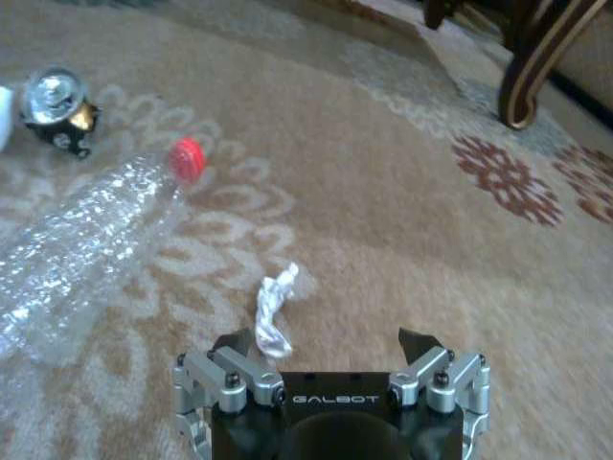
farther object (the twisted scrap at pixel (272, 310) | the surface at (55, 27)) - The surface at (55, 27)
the twisted scrap at pixel (272, 310) / the surface at (32, 333) distance - 16 cm
distance from camera to the surface at (327, 233) - 35 cm
the surface at (540, 167) observed depth - 64 cm
the surface at (534, 34) range from camera - 68 cm
farther from camera (the surface at (32, 333) vs the surface at (473, 66)) - The surface at (473, 66)
estimated depth of the surface at (107, 161) - 33 cm
line length the surface at (540, 167) to the surface at (473, 66) - 51 cm
